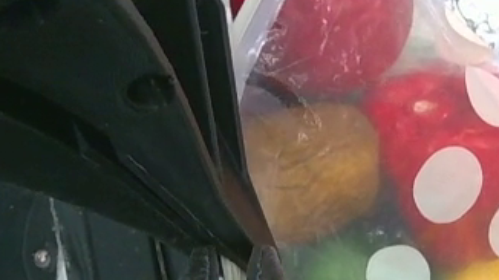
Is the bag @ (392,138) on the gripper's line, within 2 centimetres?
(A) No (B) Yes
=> A
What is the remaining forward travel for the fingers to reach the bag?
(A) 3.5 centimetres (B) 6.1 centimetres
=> B
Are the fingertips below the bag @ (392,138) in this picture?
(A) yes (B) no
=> A
